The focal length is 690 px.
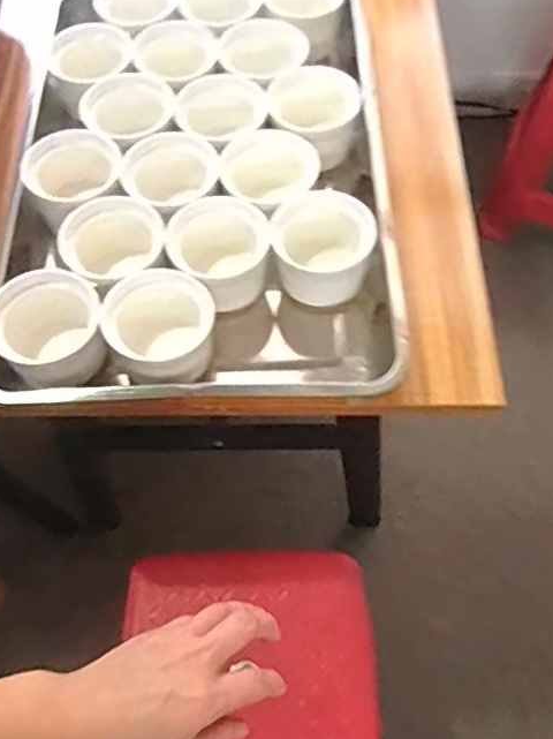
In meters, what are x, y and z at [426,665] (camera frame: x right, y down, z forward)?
(0.263, 0.518, 1.207)

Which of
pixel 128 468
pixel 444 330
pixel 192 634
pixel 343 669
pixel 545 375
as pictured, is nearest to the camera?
pixel 192 634

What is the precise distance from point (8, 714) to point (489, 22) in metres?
1.811

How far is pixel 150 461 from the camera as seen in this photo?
1.311 meters

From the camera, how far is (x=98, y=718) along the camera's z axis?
37.0 cm

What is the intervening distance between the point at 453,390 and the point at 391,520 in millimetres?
754

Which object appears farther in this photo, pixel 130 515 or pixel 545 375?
pixel 545 375

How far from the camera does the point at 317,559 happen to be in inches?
34.10

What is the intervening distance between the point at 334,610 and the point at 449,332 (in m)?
0.371

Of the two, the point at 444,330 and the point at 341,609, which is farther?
the point at 341,609

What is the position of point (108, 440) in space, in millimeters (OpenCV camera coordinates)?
(-240, 102, 974)

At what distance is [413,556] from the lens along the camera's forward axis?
130.8 centimetres

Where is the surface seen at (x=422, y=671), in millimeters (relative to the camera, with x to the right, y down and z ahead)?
(255, 528, 1206)

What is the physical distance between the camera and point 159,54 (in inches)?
31.40

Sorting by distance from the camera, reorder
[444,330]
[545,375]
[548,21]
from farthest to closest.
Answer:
1. [548,21]
2. [545,375]
3. [444,330]

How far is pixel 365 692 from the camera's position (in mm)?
786

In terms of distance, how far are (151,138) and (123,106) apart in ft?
0.261

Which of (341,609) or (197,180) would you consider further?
(341,609)

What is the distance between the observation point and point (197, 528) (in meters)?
1.334

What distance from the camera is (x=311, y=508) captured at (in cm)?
133.9

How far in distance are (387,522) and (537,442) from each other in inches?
15.30

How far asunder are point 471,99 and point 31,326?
59.91 inches

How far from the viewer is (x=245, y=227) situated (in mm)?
665
